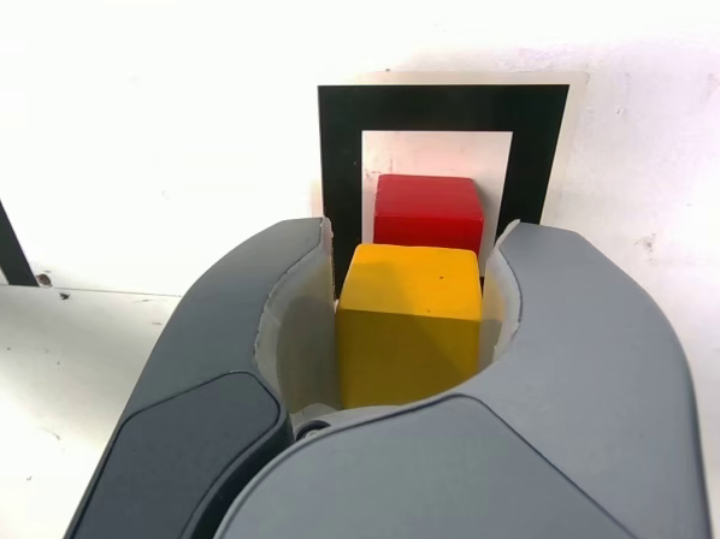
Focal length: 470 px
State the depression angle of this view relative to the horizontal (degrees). 58 degrees
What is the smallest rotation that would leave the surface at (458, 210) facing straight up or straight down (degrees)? 88 degrees
